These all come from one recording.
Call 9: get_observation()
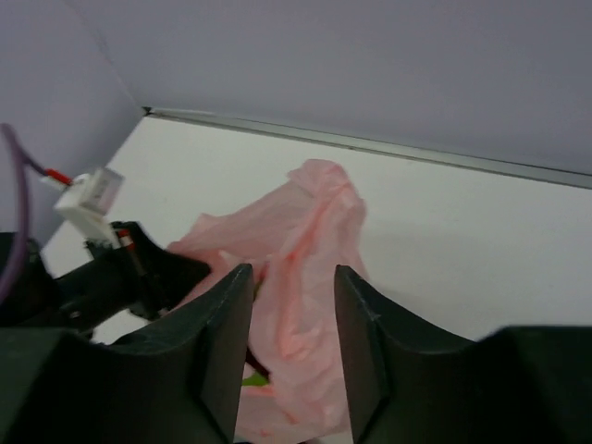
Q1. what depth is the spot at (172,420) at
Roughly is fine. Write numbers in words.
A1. six centimetres

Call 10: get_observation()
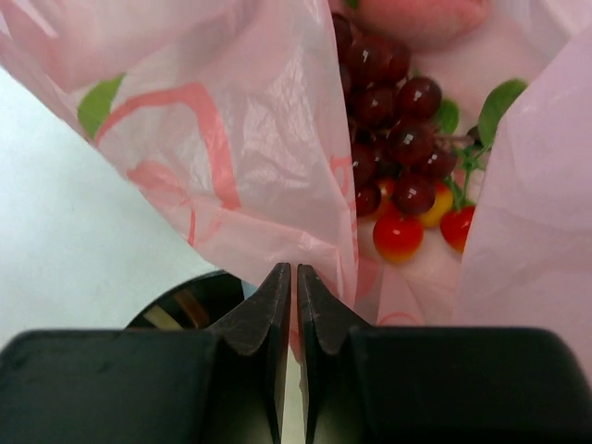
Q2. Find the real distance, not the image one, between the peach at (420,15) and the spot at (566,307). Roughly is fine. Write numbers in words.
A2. sixteen centimetres

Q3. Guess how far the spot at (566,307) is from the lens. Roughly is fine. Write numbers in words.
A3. eighteen centimetres

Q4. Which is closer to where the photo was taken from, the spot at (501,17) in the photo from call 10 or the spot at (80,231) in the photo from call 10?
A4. the spot at (501,17) in the photo from call 10

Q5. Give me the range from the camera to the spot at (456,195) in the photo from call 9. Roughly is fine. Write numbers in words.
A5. fifty-five centimetres

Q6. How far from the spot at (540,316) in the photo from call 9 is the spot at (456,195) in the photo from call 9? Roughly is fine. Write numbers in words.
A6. twenty centimetres

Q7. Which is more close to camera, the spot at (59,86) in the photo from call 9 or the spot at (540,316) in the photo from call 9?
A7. the spot at (540,316) in the photo from call 9

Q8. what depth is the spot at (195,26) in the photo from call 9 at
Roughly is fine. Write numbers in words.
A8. sixty centimetres

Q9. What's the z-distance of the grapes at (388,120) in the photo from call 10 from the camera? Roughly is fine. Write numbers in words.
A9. seventeen centimetres

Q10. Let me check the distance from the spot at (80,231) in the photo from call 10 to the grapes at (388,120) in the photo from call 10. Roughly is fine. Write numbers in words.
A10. twenty-two centimetres

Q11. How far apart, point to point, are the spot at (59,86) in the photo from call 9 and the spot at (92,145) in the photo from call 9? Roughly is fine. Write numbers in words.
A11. thirteen centimetres

